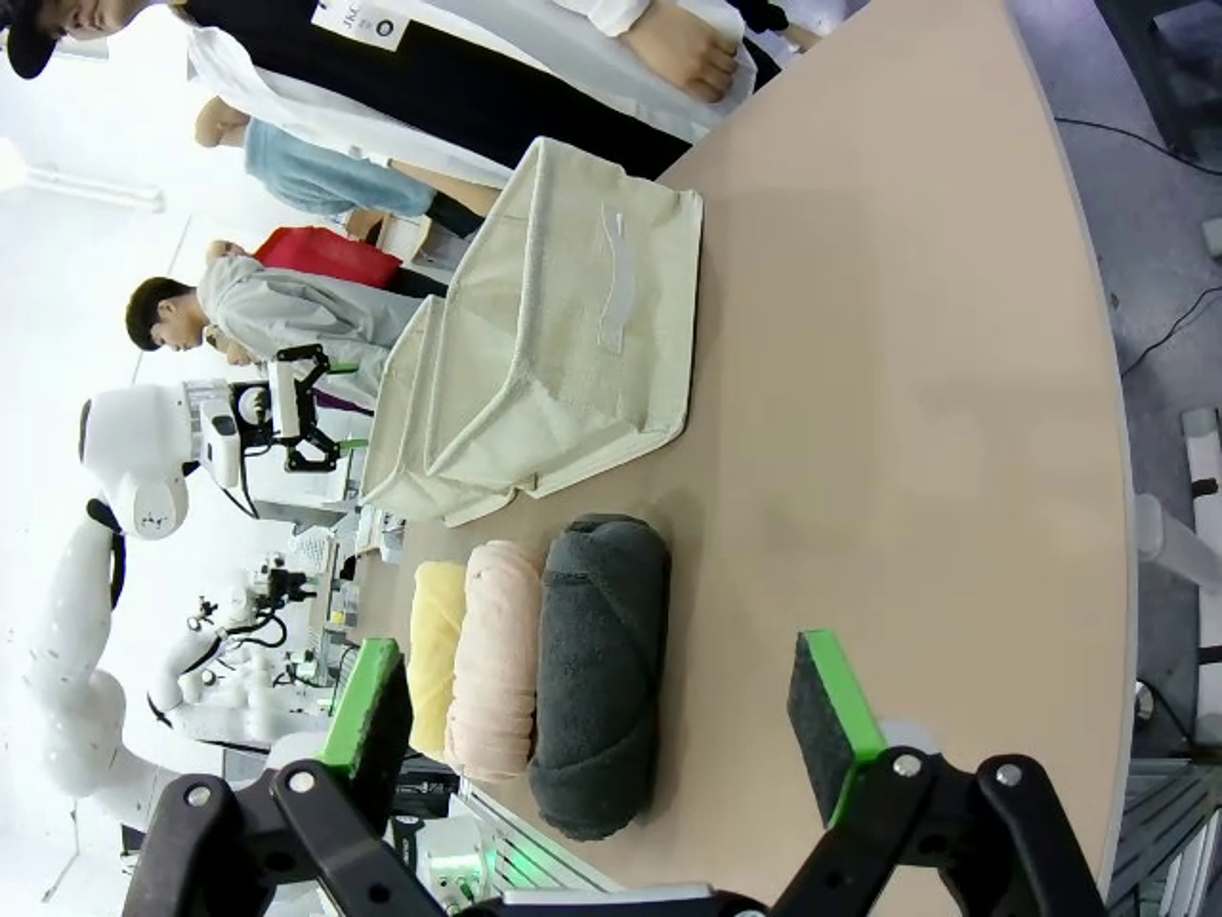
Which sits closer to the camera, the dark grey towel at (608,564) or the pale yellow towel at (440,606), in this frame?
dark grey towel
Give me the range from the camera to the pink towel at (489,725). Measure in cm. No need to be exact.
56
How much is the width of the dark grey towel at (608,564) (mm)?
77
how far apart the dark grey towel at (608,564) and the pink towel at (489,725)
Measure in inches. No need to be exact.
9
